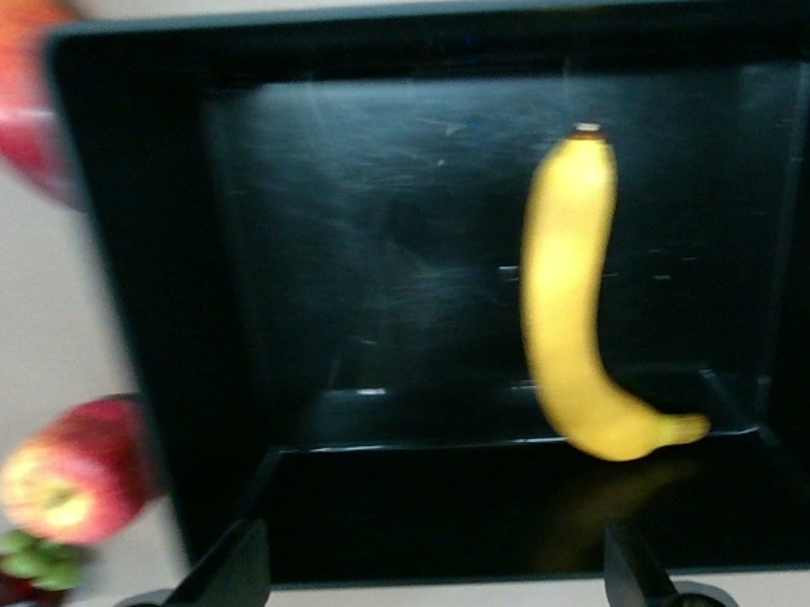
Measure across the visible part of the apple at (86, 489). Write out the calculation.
Actual size ≈ 6.8 cm
Endpoints: (53, 421), (109, 535)
Size in pixels = √((109 - 53)² + (535 - 421)²) = 127 px
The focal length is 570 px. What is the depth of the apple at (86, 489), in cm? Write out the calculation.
Distance = focal length · actual size / size in pixels = 570 · 6.8 / 127 = 30.5 cm
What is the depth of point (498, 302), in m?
0.321
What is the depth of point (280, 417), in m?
0.348
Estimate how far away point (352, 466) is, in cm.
34.3
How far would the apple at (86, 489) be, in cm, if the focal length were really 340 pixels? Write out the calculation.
Distance = focal length · actual size / size in pixels = 340 · 6.8 / 127 = 18.2 cm
